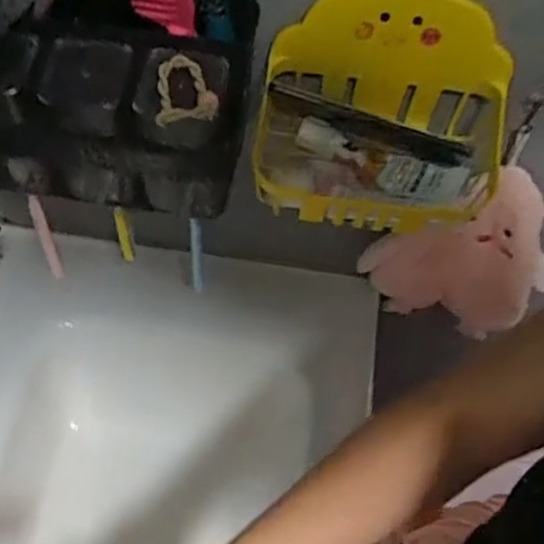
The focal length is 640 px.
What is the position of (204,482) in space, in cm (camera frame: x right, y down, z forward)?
(-8.2, 25.6, 75.2)

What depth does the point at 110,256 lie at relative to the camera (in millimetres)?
757

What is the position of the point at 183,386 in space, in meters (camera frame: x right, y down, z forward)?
(-0.107, 0.139, 0.760)

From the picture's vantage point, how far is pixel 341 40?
1.796 ft

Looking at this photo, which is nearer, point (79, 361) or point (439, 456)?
point (439, 456)

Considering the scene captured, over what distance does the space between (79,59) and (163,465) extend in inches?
18.70

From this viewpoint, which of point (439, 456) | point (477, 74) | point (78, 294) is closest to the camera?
point (439, 456)

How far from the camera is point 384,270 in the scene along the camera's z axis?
0.745m

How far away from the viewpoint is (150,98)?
0.459 meters

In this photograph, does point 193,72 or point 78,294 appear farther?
point 78,294

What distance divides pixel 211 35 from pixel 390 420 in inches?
12.31

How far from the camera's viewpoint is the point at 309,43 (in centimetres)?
55.2

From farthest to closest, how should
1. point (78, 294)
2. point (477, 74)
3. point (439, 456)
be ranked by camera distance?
point (78, 294), point (477, 74), point (439, 456)

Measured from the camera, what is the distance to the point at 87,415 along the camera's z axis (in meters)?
0.734

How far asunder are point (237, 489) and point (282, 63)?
477 millimetres

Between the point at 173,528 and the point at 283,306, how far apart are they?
0.976ft

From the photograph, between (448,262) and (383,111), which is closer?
(383,111)

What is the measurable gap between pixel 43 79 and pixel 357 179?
264mm

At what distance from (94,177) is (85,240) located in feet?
0.849

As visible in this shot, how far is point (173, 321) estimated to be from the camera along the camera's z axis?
0.757m

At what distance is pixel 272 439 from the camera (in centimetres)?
76.6

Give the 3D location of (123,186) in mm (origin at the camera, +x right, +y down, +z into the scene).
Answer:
(-122, -69, 527)

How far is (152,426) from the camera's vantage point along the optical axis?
75.3 centimetres
